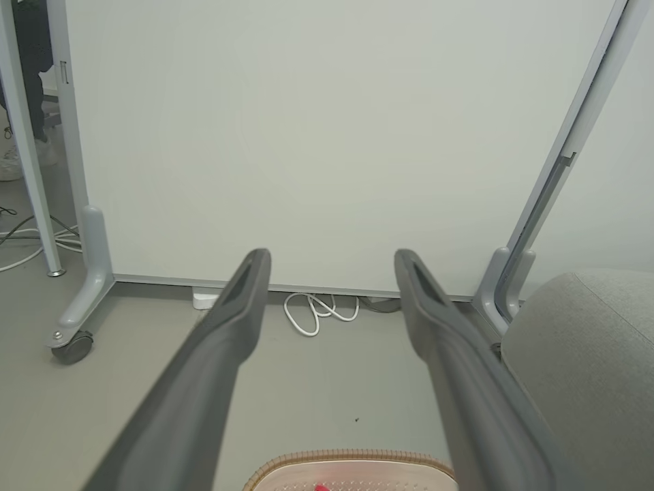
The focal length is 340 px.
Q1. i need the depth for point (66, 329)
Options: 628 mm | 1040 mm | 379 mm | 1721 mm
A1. 628 mm

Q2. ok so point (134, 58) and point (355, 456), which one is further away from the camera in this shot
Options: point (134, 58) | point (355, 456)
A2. point (134, 58)

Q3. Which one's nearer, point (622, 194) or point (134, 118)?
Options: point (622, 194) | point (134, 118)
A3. point (134, 118)

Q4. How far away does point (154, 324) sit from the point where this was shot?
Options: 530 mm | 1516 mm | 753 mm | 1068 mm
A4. 753 mm

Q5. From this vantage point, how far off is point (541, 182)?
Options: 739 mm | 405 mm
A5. 739 mm

